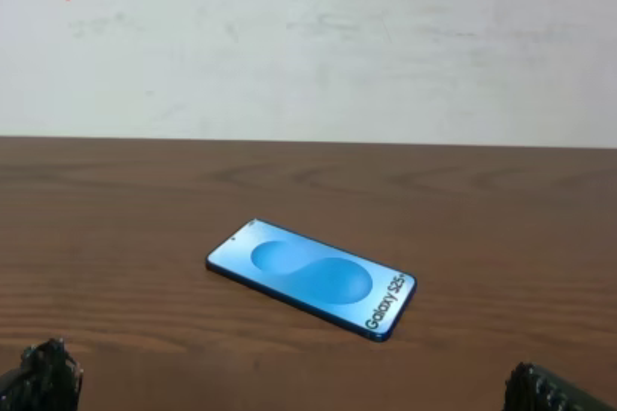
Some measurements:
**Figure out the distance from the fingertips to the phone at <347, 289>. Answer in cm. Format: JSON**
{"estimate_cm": 27.9}

